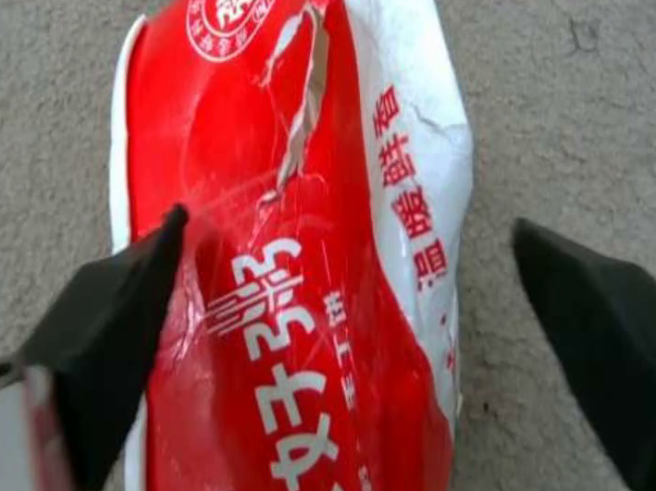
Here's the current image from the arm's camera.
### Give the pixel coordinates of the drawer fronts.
This photo doesn't show any drawer fronts.

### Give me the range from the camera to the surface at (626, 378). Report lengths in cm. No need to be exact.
Roughly 9 cm

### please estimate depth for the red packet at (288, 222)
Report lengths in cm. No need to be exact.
Roughly 11 cm

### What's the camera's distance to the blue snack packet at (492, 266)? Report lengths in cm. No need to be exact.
There isn't a blue snack packet in this view.

